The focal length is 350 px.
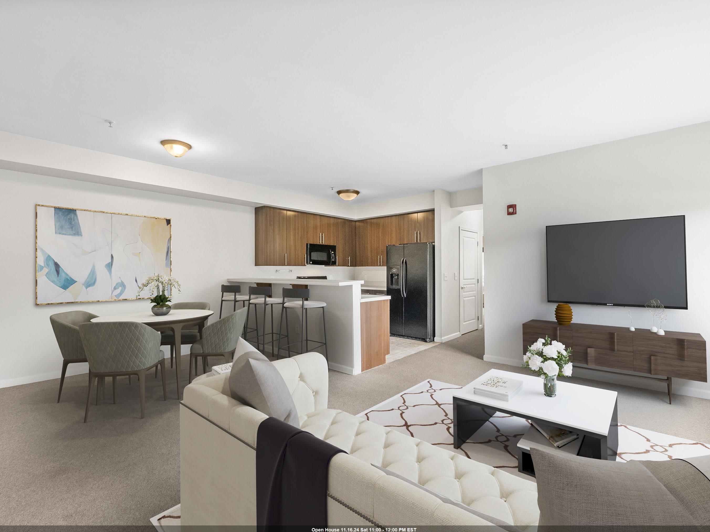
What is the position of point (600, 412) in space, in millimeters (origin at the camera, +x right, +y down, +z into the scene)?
(1465, 871, 2056)

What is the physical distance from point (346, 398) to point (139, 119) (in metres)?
3.13

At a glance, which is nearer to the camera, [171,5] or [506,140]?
[171,5]

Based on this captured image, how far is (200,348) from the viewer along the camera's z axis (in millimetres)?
3437

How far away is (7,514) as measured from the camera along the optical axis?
72.4 inches

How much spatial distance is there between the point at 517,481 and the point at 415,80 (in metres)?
2.46

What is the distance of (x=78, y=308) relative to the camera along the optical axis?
4293mm

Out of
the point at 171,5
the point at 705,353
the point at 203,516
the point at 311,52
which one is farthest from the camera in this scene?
the point at 705,353

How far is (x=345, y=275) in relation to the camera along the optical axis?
744 cm

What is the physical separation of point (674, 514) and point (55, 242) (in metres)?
5.34

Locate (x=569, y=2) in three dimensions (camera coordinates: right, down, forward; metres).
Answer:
(1.09, -1.34, 1.77)

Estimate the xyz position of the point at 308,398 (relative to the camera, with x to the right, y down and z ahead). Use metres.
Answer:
(-0.27, 0.76, 2.03)

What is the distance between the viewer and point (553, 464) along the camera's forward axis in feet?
2.14

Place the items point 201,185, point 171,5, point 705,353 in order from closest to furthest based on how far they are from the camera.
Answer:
1. point 171,5
2. point 705,353
3. point 201,185

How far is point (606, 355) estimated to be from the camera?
3424mm

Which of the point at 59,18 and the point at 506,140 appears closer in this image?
the point at 59,18

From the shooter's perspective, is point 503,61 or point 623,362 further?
point 623,362

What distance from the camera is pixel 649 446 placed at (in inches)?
91.8

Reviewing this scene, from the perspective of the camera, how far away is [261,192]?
5602 mm

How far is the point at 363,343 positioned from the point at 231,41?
3.30 m

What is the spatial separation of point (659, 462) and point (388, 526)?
575 millimetres

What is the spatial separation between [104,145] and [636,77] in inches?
190

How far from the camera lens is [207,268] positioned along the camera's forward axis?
539 centimetres
